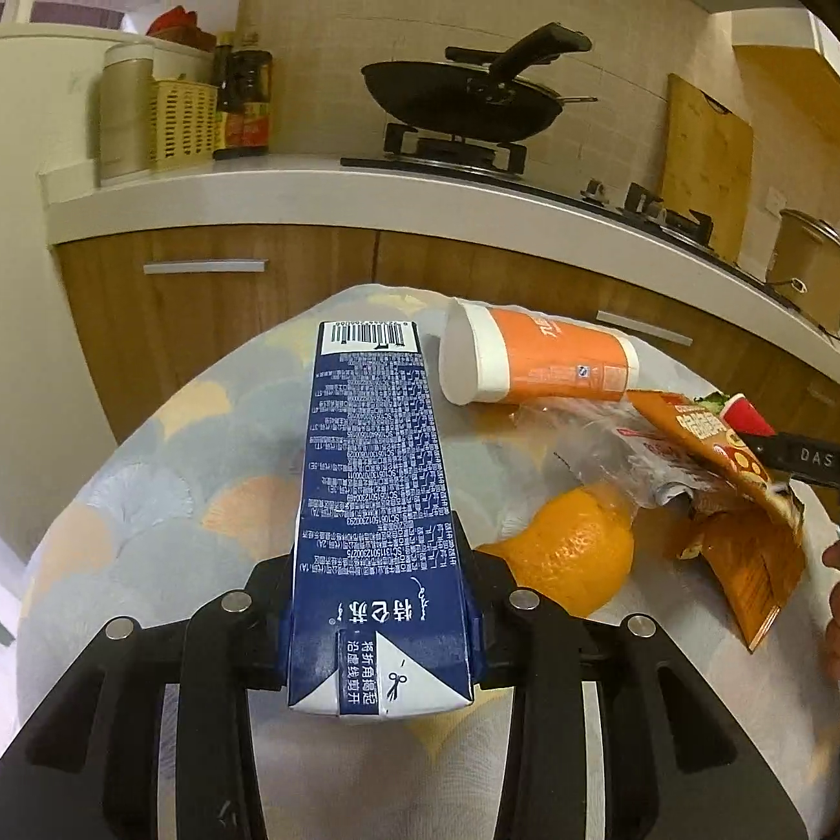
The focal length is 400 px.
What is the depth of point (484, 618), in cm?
7.4
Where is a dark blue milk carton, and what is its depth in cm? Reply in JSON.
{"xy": [380, 628], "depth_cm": 7.3}
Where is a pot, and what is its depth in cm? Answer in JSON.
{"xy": [459, 100], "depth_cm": 37.0}
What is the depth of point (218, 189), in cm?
28.9
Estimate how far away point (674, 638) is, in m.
0.125
